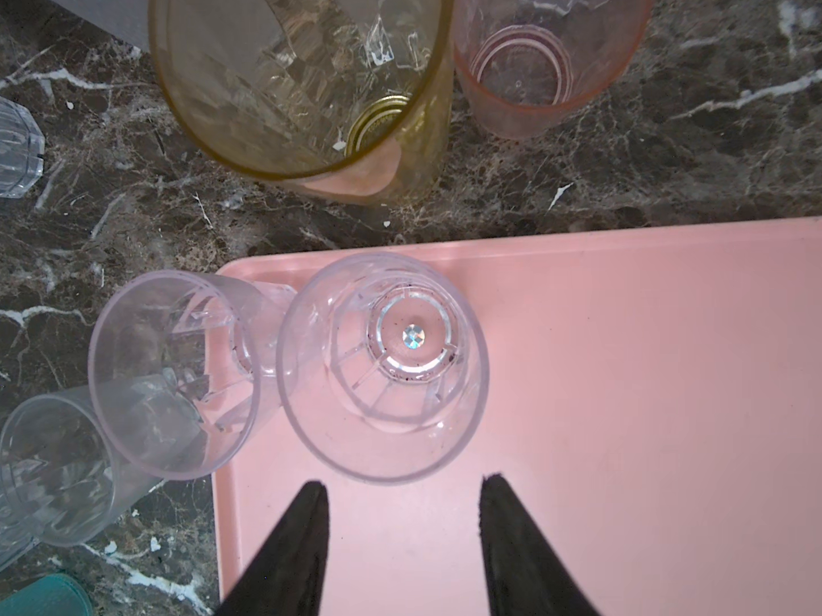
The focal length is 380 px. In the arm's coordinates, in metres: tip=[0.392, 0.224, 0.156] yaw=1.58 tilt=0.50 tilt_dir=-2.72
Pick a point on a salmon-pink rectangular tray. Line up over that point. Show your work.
Salmon-pink rectangular tray: at (702, 423)
Where the gripper would land: (449, 368)
Error right in the image ≈ 0.136 m
Error up in the image ≈ -0.023 m
Image right, in the arm's axes = (cos(yaw), sin(yaw)) = (cos(1.58), sin(1.58)) = (-0.009, 1.000)
Image up, in the arm's axes = (-sin(yaw), cos(yaw)) = (-1.000, -0.009)
Move = error right × image right + error up × image up = 0.136 × (-0.009, 1.000) + (-0.023) × (-1.000, -0.009) = (0.022, 0.136) m
New position = tip + move = (0.392, 0.224) + (0.022, 0.136) = (0.414, 0.360) m
Length of the move = √(0.022² + 0.136²) = 0.138 m
Lined up before moving (within 0.02 m)? 0.138 ≥ 0.02, so no
